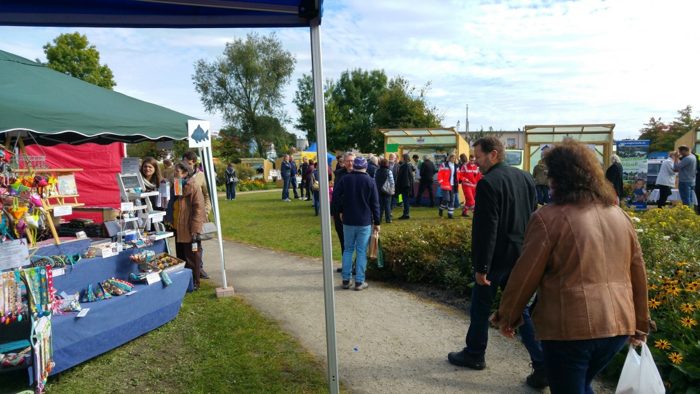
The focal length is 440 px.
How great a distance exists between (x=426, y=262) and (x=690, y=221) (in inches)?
144

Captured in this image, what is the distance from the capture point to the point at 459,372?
3.87 metres

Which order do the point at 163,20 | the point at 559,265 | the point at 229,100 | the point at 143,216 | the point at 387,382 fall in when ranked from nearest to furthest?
the point at 559,265 → the point at 163,20 → the point at 387,382 → the point at 143,216 → the point at 229,100

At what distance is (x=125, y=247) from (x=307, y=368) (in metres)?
2.70

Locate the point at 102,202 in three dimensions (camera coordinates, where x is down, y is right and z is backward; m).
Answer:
(0.14, -6.93, -12.27)

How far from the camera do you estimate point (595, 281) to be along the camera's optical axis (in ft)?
7.10

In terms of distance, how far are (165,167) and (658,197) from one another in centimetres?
1514

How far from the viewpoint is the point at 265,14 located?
2984 mm

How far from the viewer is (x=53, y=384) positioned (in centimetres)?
378

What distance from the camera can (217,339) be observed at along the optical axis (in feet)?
15.4

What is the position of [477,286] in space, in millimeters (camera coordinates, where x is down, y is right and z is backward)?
(759, 1079, -3711)

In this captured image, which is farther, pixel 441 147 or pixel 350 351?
pixel 441 147

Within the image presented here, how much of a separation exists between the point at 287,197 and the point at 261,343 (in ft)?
51.9

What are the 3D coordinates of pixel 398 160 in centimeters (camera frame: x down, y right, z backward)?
(-137, 180, -1623)

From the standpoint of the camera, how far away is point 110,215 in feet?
20.4

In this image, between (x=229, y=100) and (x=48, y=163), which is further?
(x=229, y=100)

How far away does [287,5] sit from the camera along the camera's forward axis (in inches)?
111

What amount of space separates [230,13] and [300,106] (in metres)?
48.8

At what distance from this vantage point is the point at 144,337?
480cm

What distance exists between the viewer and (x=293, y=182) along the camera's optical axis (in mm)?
20297

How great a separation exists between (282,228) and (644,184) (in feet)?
37.9

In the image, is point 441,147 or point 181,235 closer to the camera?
point 181,235

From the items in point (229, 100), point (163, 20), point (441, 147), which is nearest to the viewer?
point (163, 20)
